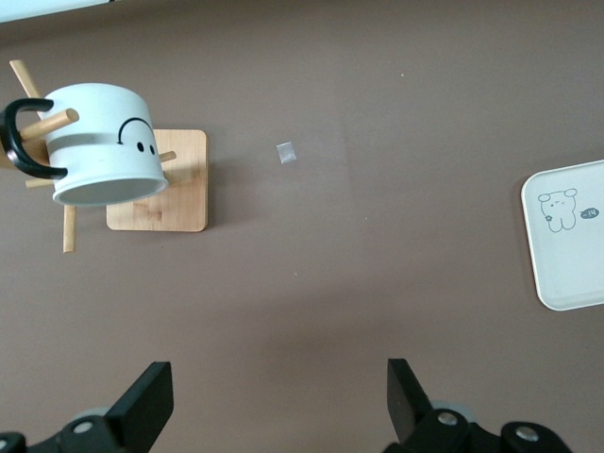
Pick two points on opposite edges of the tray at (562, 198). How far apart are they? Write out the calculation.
Physical size ≈ 22.2 cm
Edge pixels: (562, 168), (562, 310)
Apparent size = 310 - 168 = 142 px
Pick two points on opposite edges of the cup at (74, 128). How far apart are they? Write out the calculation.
Physical size ≈ 11.0 cm
Edge pixels: (64, 87), (95, 204)
Apparent size = √((95 - 64)² + (204 - 87)²) = 121 px
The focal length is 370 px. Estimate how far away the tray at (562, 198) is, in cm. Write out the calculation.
Distance = focal length × physical size / apparent size = 370 × 22.2 / 142 = 57.8 cm
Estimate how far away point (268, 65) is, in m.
0.577
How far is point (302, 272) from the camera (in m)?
0.589
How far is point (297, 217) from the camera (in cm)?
58.5
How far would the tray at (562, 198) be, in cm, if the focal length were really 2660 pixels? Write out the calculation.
Distance = focal length × physical size / apparent size = 2660 × 22.2 / 142 = 415.9 cm
